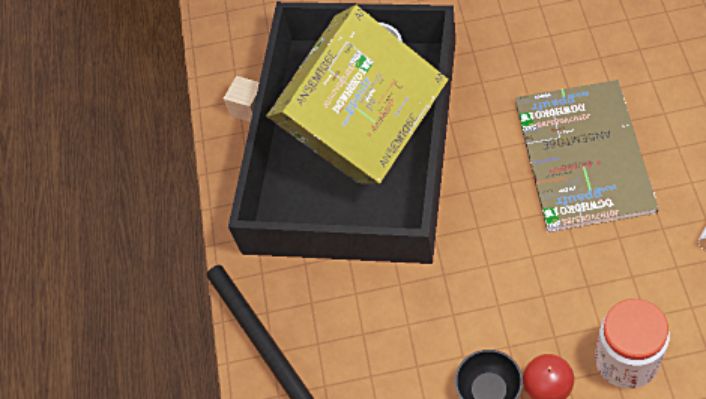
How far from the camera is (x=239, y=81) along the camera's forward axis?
1.433 m

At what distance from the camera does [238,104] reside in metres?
1.417

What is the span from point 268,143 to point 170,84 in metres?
1.080

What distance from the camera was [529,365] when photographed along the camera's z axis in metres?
1.145

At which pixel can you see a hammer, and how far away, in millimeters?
(296, 390), 1191 millimeters

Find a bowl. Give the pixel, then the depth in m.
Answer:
[488,381], 1.184 m

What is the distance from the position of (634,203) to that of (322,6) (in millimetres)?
532

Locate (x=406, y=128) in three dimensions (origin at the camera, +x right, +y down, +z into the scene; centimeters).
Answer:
(6.9, -9.2, 126.3)

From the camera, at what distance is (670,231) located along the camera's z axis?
49.60 inches

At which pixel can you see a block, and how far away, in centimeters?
(241, 98), 141.7 centimeters

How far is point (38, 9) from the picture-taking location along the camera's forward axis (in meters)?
2.604

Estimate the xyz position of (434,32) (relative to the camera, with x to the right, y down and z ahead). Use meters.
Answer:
(0.121, -0.246, 1.451)

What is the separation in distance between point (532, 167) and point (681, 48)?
0.299 m

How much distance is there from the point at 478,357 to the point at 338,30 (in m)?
0.441

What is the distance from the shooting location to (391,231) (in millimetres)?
1232

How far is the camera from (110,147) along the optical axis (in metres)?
2.341

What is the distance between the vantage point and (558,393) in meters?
1.122
